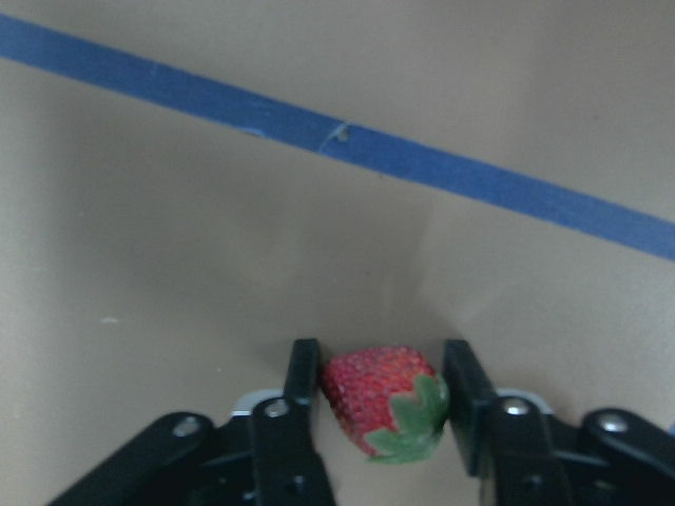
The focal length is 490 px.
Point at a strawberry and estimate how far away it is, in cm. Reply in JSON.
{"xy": [387, 397], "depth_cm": 12.7}
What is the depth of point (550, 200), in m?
0.128
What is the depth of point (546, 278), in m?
0.138
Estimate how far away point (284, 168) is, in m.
0.125
